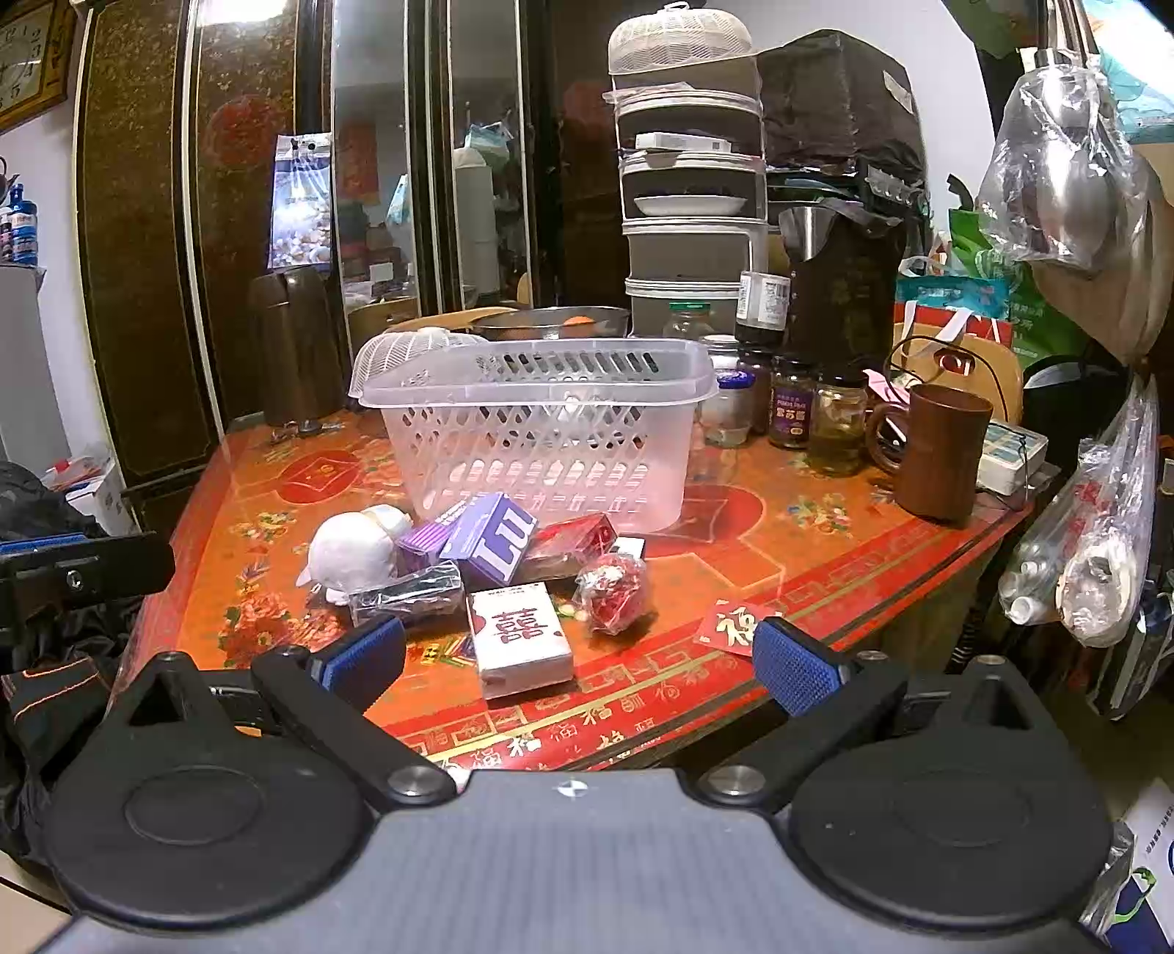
Suppose the picture is rotated 270 degrees counterclockwise. Is the white plush toy seen at (x=352, y=546) then in the top or bottom half?
top
Where should a robot be, left or right of the white plush toy seen at (x=352, y=546), to push it away from the side edge of the picture it's nearest?
left
